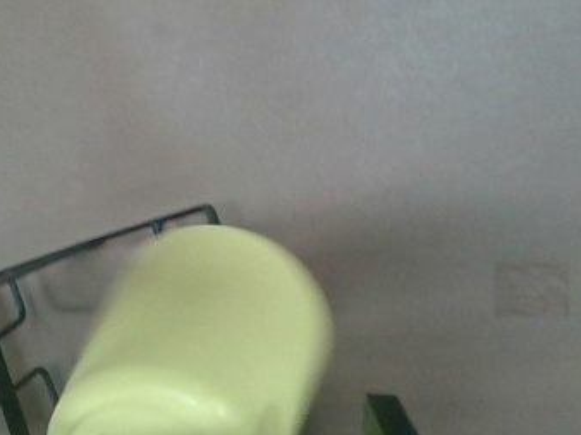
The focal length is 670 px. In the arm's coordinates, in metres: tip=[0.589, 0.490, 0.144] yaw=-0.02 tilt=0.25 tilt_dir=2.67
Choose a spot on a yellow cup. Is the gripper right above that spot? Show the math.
Yellow cup: at (176, 420)
Spot straight below the gripper: (173, 408)
Offset right in the picture ~ 0.005 m
Offset up in the picture ~ 0.003 m
Picture right, in the arm's axes = (cos(yaw), sin(yaw)) = (cos(-0.02), sin(-0.02)) = (1.000, -0.020)
Picture up, in the arm's axes = (-sin(yaw), cos(yaw)) = (0.020, 1.000)
Move = offset right * picture right + offset up * picture up = 0.005 * (1.000, -0.020) + 0.003 * (0.020, 1.000) = (0.005, 0.003) m
New position = tip + move = (0.589, 0.490) + (0.005, 0.003) = (0.594, 0.493) m
Distance to move = sqrt(0.005**2 + 0.003**2) = 0.006 m
Lined up (within 0.02 m)? 0.006 < 0.02, so yes
